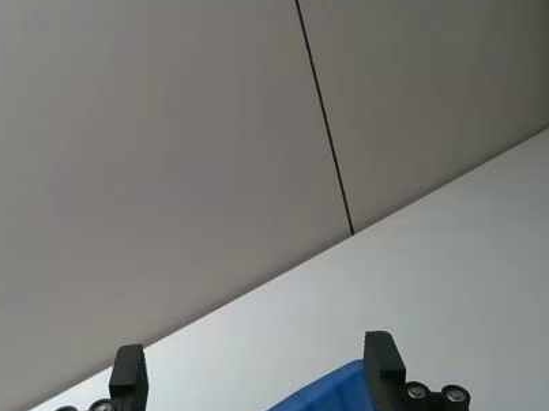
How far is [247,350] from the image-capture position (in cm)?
51.1

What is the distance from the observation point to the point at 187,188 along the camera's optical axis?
0.555 metres

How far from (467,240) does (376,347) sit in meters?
0.459

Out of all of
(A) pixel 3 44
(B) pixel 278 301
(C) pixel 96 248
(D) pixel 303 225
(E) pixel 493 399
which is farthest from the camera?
(D) pixel 303 225

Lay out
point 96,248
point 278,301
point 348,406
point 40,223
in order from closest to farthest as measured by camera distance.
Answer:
point 348,406, point 40,223, point 96,248, point 278,301

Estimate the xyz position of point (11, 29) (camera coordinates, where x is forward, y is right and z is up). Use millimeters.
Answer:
(438, -228, 153)

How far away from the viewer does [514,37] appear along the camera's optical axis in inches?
29.73

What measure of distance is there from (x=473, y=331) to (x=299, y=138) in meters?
0.271

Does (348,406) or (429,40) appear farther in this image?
(429,40)

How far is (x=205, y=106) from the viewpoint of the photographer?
1.794 ft

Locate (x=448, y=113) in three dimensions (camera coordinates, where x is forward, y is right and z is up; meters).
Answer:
(0.726, 0.229, 0.122)

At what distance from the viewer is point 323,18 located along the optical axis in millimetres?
599

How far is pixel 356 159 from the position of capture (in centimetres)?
66.5

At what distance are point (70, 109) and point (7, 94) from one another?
0.055 m

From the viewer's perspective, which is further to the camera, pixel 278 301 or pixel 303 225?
pixel 303 225

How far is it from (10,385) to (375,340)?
1.462ft

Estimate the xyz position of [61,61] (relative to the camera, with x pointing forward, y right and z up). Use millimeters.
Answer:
(465, -193, 130)

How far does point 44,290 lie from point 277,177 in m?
0.273

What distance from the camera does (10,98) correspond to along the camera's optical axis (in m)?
0.449

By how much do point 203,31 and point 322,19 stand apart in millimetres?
146

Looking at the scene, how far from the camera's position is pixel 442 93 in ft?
2.335

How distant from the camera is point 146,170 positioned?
0.527 metres
